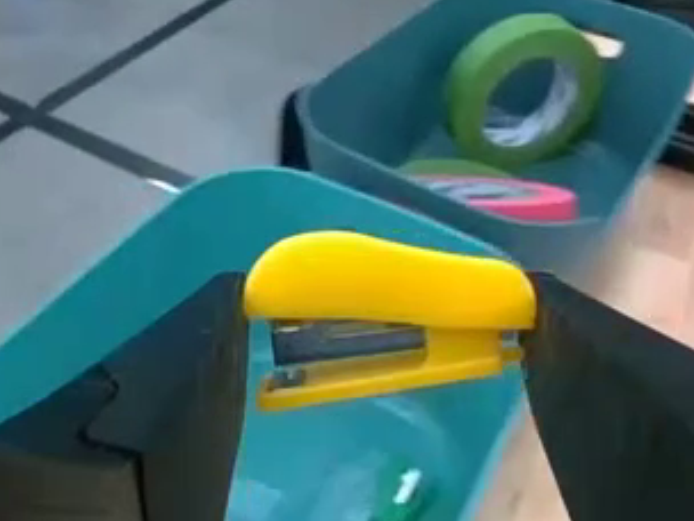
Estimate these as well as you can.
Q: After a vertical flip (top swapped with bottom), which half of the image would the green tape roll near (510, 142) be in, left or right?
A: Right
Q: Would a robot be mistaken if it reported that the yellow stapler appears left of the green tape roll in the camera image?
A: No
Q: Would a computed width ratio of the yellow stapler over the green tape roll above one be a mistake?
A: Yes
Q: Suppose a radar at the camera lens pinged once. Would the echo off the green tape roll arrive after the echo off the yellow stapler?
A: Yes
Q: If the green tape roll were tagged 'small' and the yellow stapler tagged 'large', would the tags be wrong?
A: Yes
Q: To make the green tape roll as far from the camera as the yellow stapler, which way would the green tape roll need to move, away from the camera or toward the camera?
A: Toward the camera
